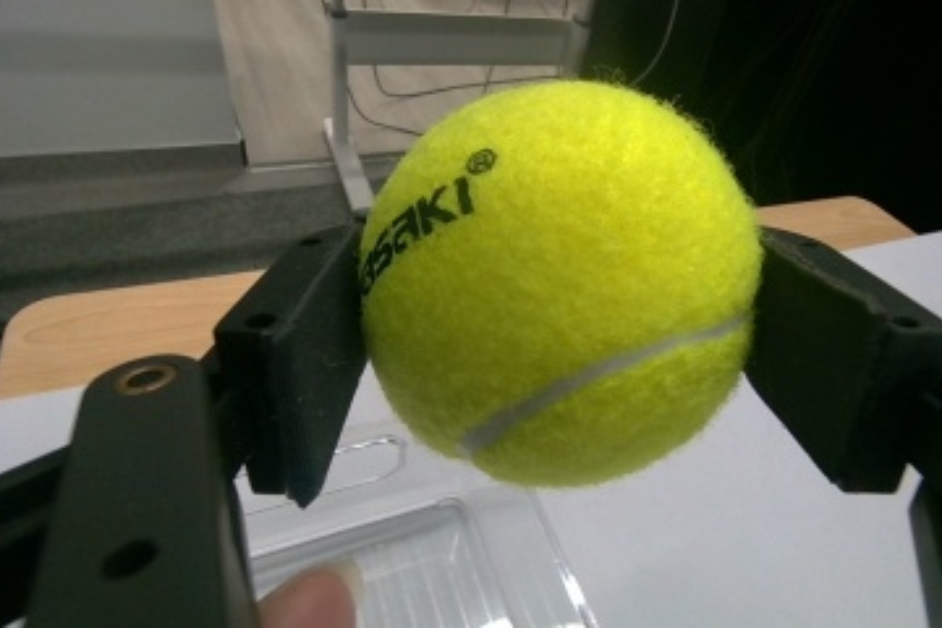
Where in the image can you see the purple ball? purple ball not visible
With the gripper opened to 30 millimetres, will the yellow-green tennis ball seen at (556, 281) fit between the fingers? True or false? false
